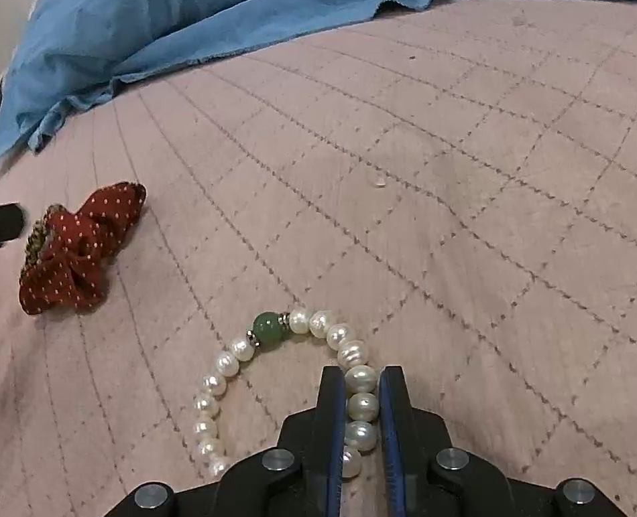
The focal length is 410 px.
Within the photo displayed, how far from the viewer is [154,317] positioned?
180 millimetres

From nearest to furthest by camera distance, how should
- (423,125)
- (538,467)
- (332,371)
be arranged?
(538,467)
(332,371)
(423,125)

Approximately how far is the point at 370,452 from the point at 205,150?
21.5 centimetres

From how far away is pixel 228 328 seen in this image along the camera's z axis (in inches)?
6.28

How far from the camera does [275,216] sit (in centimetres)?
19.1

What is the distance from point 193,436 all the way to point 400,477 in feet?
0.287

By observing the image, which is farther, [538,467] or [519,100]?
[519,100]

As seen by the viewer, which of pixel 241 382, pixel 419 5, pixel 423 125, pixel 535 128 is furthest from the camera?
pixel 419 5

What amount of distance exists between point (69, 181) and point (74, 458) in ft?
0.926

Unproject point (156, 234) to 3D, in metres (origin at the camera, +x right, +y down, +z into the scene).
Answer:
(-0.092, -0.014, 0.220)

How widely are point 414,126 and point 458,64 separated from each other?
0.223 ft

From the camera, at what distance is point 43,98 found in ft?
1.636

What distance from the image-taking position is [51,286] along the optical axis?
20.2 centimetres

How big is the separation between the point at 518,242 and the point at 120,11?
0.513 meters

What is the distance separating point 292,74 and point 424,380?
0.247 m

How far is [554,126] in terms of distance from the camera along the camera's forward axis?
6.36 inches

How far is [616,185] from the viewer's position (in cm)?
13.1

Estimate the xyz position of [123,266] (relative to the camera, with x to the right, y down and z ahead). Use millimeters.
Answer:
(-110, 4, 214)

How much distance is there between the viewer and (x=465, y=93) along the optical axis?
0.199m

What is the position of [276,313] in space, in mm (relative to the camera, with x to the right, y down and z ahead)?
(-16, 20, 151)

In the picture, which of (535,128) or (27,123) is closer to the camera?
(535,128)

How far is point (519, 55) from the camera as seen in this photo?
0.208 metres
